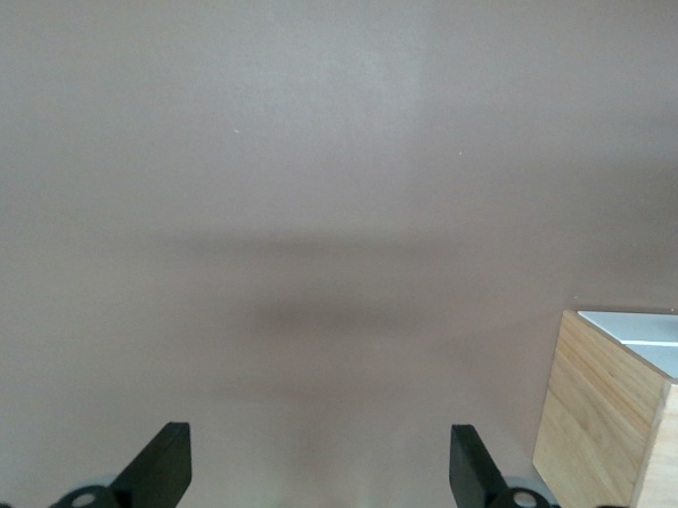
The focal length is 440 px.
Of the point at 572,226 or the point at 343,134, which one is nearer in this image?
the point at 343,134

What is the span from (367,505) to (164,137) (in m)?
0.61

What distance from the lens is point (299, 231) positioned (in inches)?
22.45

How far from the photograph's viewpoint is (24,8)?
50.1cm

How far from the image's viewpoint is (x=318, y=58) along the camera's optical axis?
1.714ft

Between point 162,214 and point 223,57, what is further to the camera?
point 162,214

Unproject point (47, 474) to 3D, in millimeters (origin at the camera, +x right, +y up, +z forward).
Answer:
(-427, -323, 643)

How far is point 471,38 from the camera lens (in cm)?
52.2

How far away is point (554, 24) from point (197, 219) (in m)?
0.49

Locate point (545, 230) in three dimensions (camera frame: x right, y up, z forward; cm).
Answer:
(27.5, 3.1, 58.1)

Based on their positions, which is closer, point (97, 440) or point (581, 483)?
point (581, 483)

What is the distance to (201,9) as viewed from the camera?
0.51 m

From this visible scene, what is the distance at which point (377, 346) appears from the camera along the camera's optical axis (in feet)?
2.00

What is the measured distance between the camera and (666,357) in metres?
0.47

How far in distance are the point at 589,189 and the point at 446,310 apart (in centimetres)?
24.5

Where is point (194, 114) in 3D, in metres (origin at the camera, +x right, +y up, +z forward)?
(-0.172, 0.166, 0.533)

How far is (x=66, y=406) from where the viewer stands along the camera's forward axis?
617 millimetres

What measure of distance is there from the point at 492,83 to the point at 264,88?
0.27 m

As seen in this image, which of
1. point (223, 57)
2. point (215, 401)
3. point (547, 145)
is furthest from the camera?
point (215, 401)

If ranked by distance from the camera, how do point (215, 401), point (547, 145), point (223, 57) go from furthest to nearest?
1. point (215, 401)
2. point (547, 145)
3. point (223, 57)

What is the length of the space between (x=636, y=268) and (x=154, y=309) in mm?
660

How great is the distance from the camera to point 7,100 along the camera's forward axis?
52.3 cm

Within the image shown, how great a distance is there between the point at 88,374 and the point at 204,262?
0.23 metres
